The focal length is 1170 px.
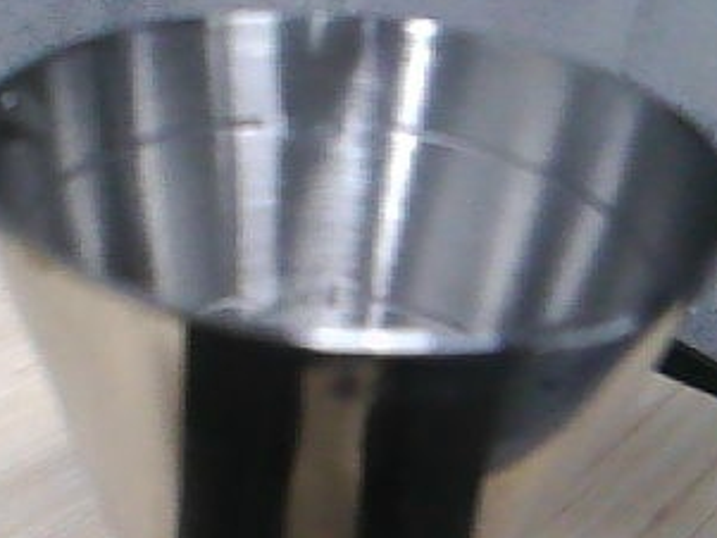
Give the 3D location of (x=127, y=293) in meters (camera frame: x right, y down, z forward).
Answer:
(-0.013, 0.001, 0.064)

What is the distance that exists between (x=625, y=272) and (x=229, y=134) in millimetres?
39

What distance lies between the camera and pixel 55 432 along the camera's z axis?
25.6 centimetres

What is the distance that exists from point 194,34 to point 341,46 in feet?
0.047

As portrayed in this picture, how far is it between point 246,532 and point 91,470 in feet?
0.053

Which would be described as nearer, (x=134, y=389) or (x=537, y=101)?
(x=134, y=389)

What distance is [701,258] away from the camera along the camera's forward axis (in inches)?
3.51

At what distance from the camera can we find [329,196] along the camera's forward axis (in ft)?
0.381

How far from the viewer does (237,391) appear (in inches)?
2.51

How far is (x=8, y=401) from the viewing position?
0.861 ft

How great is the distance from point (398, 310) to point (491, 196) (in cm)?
1.5

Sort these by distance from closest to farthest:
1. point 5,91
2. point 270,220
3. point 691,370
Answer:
point 5,91
point 270,220
point 691,370

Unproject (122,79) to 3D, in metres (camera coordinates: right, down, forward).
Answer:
(-0.021, -0.017, 0.104)

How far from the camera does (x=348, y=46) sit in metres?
0.113

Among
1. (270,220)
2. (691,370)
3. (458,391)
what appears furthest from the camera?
(691,370)

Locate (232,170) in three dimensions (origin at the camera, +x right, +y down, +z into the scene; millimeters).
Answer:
(-12, -9, 112)

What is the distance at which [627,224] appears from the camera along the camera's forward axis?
0.332 ft

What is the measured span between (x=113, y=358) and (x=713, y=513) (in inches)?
9.09

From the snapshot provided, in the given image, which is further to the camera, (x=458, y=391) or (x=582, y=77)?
(x=582, y=77)

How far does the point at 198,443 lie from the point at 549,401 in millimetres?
20

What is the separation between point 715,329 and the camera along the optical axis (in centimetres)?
38.1

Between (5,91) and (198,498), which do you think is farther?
(5,91)

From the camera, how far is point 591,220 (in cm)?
10.5
